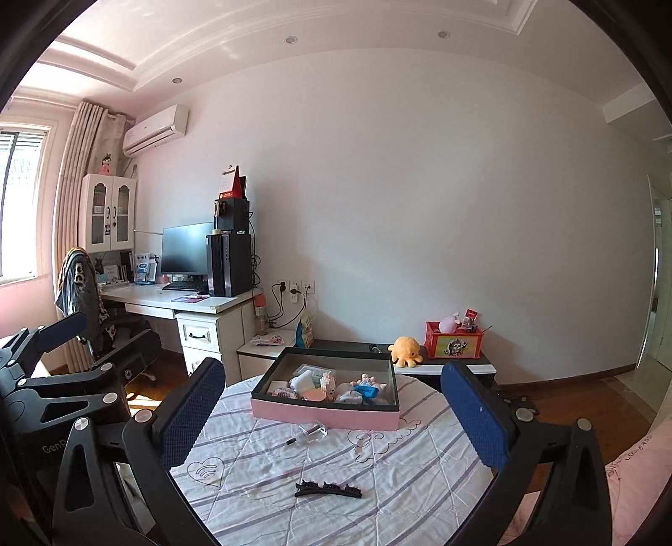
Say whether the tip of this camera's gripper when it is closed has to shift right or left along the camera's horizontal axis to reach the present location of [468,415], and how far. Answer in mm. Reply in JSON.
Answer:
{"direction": "right", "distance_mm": 51}

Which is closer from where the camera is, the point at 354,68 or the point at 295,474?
the point at 295,474

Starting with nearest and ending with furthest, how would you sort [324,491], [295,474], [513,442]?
[513,442], [324,491], [295,474]

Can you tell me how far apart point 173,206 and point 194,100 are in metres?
1.03

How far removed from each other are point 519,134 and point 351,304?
176.7cm

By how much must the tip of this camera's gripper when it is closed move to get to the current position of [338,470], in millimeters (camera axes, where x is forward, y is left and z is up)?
(196, -11, -243)

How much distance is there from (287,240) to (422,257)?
87.0 centimetres

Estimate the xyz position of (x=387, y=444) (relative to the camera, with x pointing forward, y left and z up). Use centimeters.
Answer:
(38.0, -9.6, -26.9)

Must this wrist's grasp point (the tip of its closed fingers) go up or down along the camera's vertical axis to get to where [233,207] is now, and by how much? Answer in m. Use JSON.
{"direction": "up", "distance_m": 0.512}

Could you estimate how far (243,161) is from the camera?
64.54 inches

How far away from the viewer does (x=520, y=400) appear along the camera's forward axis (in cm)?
136.0

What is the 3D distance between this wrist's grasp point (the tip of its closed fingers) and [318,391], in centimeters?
37.6

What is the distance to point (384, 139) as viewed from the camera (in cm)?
144.9

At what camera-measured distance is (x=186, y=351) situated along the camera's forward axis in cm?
130.1

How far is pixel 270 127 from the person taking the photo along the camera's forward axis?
156.7 cm

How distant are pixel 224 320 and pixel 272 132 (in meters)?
1.31

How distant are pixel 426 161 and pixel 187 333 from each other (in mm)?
1763

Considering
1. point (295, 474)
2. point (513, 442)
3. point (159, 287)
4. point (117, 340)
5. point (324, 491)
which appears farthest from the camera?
point (159, 287)

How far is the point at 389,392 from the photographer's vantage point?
0.51 metres

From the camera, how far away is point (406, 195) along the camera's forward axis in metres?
1.48

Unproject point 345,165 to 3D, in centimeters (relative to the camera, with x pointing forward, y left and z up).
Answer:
(152.1, -9.5, 78.1)

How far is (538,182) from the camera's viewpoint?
126.8 cm

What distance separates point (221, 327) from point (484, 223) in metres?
1.68

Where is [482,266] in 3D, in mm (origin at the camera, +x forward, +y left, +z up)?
(1450, -966, 139)

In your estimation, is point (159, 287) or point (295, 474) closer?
point (295, 474)

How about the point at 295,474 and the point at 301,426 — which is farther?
the point at 301,426

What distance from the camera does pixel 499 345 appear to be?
4.884ft
